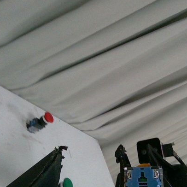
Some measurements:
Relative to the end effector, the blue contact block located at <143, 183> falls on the right.
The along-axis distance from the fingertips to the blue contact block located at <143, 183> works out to 2.8 centimetres.
